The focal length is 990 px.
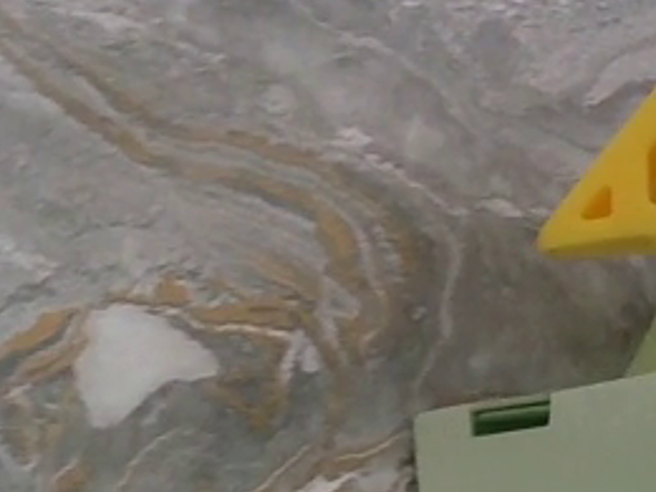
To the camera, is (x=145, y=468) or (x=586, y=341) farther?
(x=586, y=341)

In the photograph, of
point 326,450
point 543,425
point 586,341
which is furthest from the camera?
point 586,341

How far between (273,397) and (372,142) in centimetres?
5.2

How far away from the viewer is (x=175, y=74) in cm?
17.8

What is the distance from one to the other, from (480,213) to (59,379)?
0.08 meters

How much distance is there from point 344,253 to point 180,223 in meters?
0.03

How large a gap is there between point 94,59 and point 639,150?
0.09 metres

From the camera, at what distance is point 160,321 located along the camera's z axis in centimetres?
16.6

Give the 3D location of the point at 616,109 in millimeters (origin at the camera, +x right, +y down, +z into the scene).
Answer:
(63, -30, 212)

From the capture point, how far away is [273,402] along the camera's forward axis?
16.9 cm

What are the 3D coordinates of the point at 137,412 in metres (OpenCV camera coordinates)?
(-0.030, 0.026, 0.161)

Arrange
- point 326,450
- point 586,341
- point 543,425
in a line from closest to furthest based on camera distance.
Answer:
point 543,425, point 326,450, point 586,341

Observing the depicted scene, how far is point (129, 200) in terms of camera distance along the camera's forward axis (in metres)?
0.17

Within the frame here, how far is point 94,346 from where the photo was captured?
0.16m

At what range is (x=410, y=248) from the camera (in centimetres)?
18.6

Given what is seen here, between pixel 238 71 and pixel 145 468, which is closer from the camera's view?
pixel 145 468

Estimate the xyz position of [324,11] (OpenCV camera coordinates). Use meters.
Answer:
(0.000, -0.045, 0.192)

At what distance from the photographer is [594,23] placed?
21.6 cm

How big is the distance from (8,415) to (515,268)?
9.5cm

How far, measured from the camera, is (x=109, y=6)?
0.18 metres

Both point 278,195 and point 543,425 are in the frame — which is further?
point 278,195

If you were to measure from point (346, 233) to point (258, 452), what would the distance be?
0.04 metres

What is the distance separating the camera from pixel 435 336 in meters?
0.18
